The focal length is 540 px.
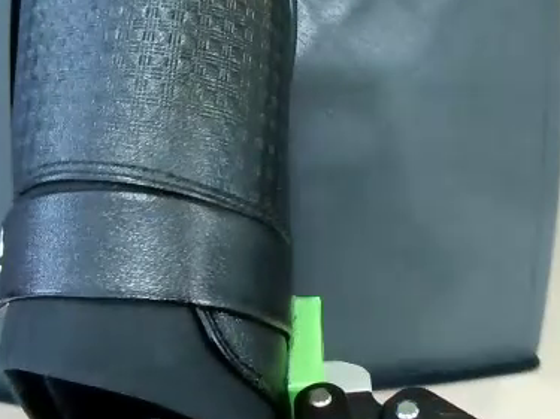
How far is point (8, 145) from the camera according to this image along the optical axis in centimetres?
20.7

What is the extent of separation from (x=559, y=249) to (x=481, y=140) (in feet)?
0.448

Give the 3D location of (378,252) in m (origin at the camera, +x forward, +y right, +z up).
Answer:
(0.228, 0.042, -0.019)

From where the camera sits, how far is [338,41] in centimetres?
20.6

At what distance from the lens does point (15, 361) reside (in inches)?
3.65

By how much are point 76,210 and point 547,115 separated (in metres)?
0.200

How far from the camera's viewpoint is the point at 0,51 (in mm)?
197

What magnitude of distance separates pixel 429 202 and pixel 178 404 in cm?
16.0

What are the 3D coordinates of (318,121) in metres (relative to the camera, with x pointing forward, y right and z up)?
(0.214, 0.015, 0.035)

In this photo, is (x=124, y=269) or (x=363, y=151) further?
(x=363, y=151)

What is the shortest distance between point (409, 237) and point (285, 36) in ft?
0.419

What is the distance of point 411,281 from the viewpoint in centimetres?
23.1

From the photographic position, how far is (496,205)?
225 millimetres

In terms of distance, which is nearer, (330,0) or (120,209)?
(120,209)

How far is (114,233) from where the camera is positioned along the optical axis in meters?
0.097

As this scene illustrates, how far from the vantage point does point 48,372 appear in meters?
0.089

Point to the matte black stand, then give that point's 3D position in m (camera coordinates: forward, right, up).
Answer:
(426,117), at (0.215, 0.060, 0.038)

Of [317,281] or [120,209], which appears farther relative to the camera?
[317,281]
